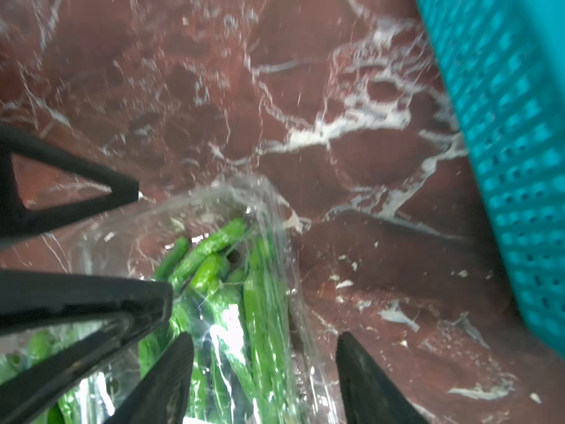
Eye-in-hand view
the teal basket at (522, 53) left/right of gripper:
right
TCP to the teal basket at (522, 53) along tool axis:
0.055 metres
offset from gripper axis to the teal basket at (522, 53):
0.108 metres right and 0.097 metres up
